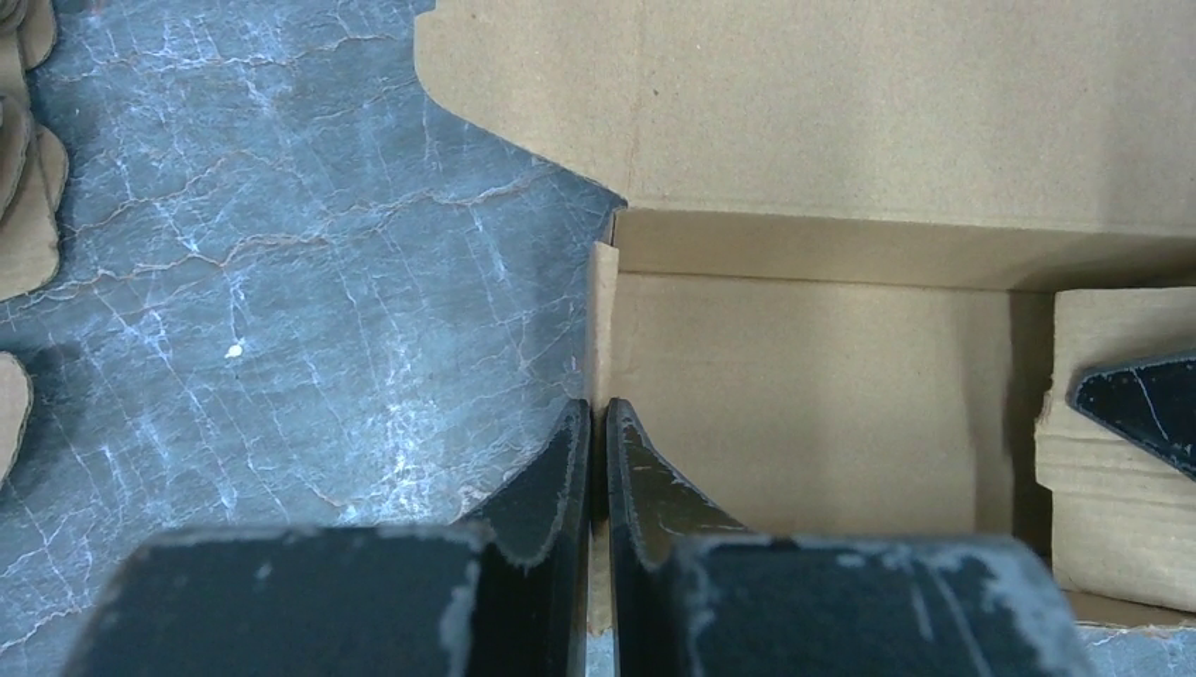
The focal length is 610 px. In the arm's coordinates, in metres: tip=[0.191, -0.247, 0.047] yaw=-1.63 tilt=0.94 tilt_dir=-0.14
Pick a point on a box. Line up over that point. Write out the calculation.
Box: at (890, 165)
Spot straight below the gripper: (587, 407)
Offset right in the image ≈ 0.067 m
Offset up in the image ≈ 0.058 m
Image right, in the arm's axes = (cos(yaw), sin(yaw)) = (cos(-1.63), sin(-1.63)) = (-0.059, -0.998)
Image up, in the arm's axes = (-sin(yaw), cos(yaw)) = (0.998, -0.059)
Move = offset right × image right + offset up × image up = 0.067 × (-0.059, -0.998) + 0.058 × (0.998, -0.059) = (0.054, -0.070) m
Goal = tip + move = (0.191, -0.247) + (0.054, -0.070) = (0.245, -0.317) m
Length of the move = √(0.054² + (-0.070)²) = 0.088 m
Lined up before the move (within 0.02 m)? 0.088 ≥ 0.02, so no
